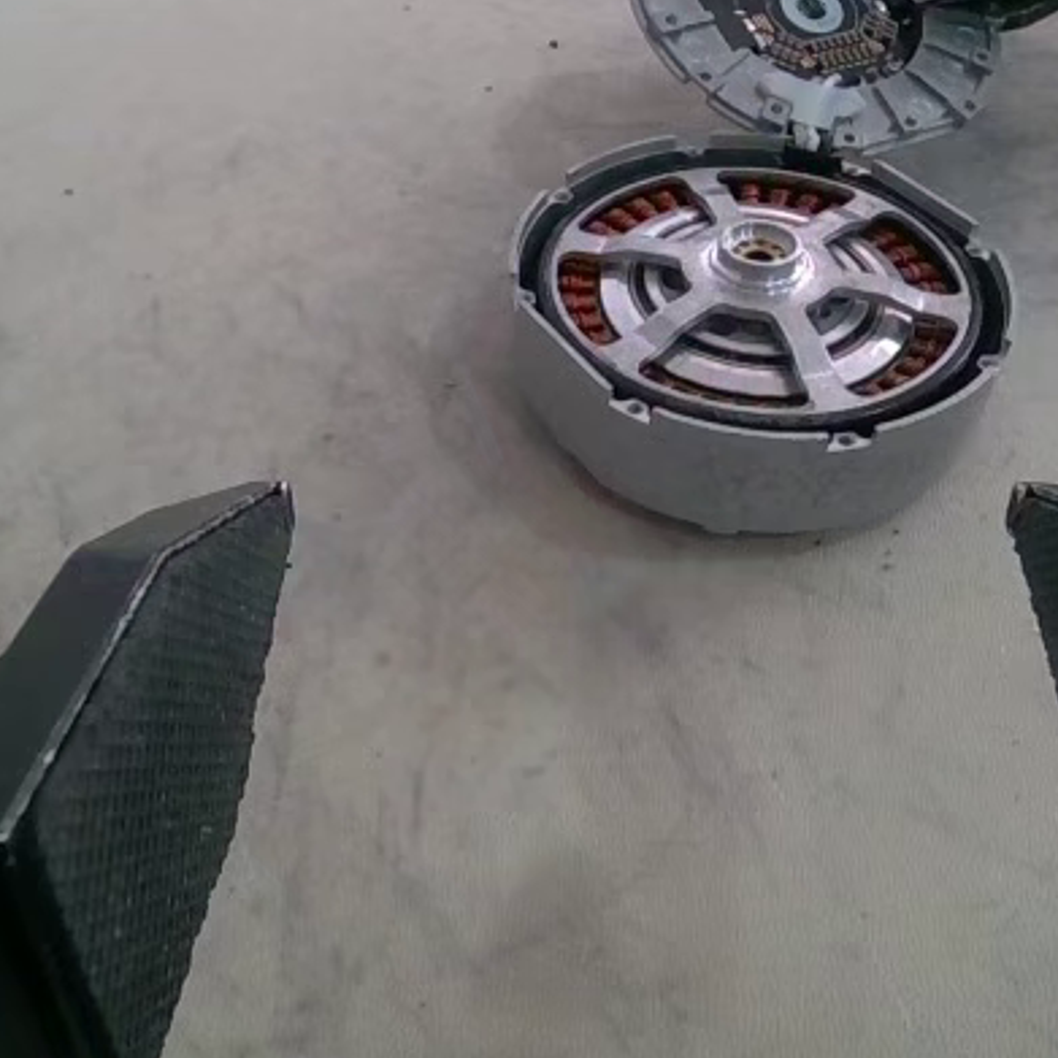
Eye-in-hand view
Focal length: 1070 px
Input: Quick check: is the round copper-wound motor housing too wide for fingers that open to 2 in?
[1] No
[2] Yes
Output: 2
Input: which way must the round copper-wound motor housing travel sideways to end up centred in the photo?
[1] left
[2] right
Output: 1
